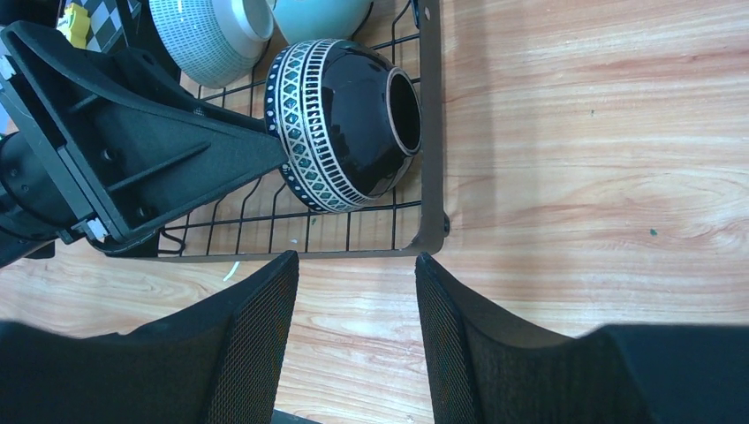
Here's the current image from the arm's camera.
<question>gripper aperture needed for the dark blue glazed bowl in millimetres?</question>
<answer>Maybe 88 mm.</answer>
<question>For the dark blue glazed bowl and the dish rack, which is farther from the camera?</question>
<answer>I think the dish rack.</answer>
